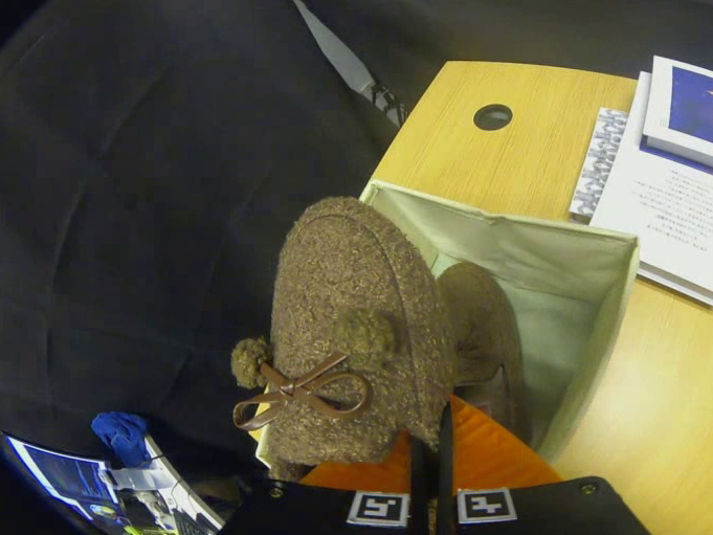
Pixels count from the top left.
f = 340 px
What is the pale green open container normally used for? It is normally used for storing and organising things.
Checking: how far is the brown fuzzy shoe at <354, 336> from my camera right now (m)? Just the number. 0.110
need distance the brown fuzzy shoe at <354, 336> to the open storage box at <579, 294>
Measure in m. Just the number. 0.244
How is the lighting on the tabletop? Bright and fairly even
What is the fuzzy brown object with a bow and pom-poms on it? It is a shoe.
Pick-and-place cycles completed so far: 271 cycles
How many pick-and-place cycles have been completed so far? So far, 271 cycles have been completed.
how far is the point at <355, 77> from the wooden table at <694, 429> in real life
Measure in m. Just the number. 1.014
